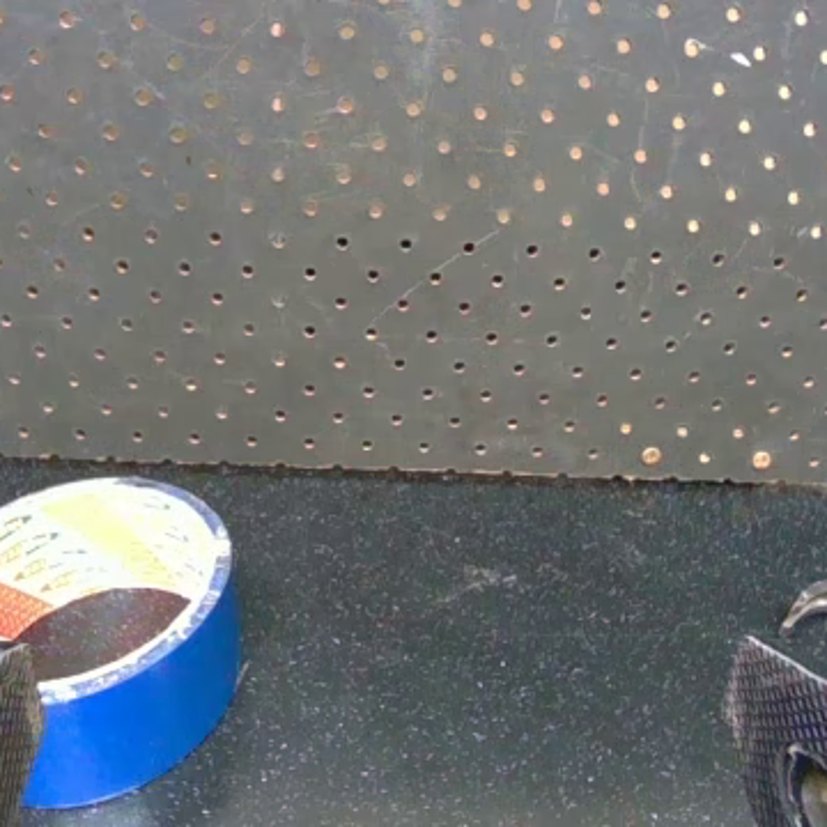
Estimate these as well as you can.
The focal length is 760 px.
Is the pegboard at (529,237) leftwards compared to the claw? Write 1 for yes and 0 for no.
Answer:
0
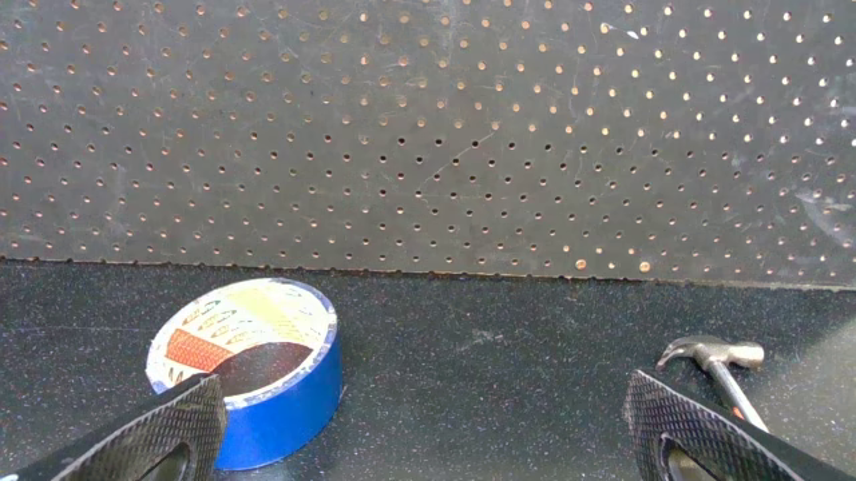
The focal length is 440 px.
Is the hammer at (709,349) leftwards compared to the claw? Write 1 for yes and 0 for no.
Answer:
0
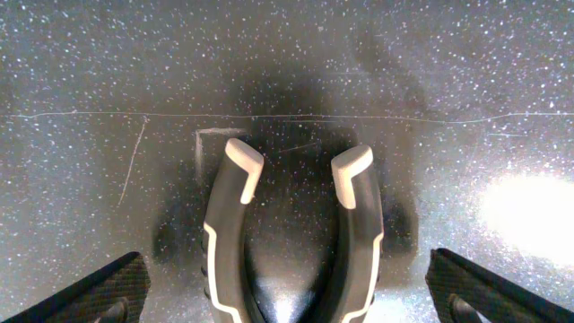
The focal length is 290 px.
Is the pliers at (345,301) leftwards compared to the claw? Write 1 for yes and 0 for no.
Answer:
0
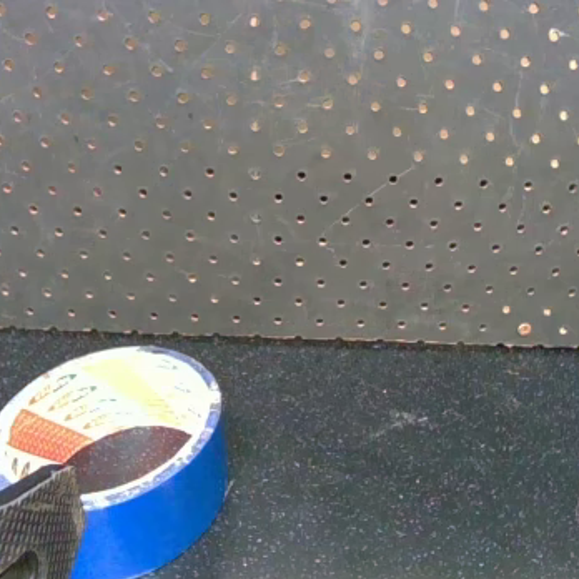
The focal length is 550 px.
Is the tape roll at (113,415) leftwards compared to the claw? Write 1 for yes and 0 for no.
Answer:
1
